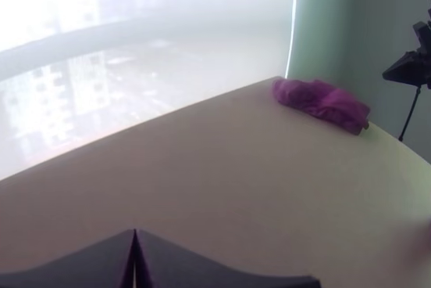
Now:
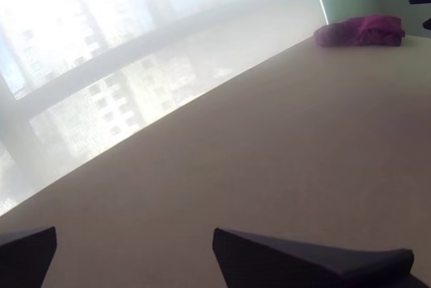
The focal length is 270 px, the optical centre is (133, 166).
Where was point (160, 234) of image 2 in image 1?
out of view
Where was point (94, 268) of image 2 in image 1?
out of view
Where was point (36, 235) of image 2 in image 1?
on the gripper
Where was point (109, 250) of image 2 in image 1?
out of view
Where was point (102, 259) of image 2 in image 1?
out of view
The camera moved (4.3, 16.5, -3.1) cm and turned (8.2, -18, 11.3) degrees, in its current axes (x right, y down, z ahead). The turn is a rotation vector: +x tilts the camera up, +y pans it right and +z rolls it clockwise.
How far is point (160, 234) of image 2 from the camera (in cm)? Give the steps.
In image 1: out of view, so can't triangulate
Estimated depth ≈ 24.7 cm
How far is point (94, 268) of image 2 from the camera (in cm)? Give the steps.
In image 1: out of view, so can't triangulate
Estimated depth ≈ 24.4 cm
